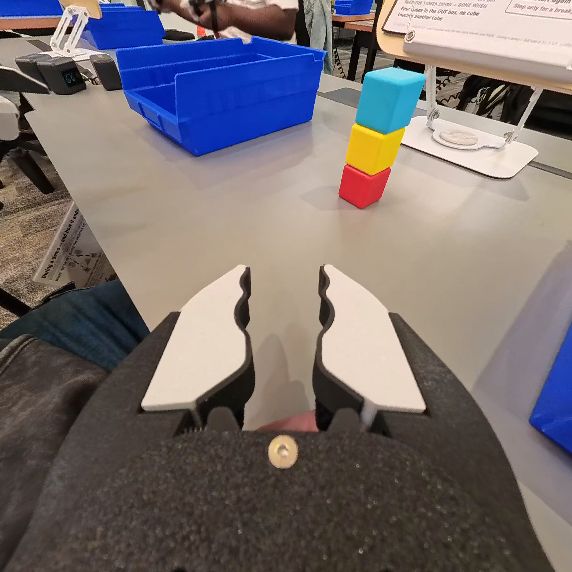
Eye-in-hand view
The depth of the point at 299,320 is 20.3 centimetres.
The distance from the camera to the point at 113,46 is 100.3 centimetres.
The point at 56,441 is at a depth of 20.7 centimetres.
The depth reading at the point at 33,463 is 19.6 centimetres.
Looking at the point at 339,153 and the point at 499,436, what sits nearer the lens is the point at 499,436.
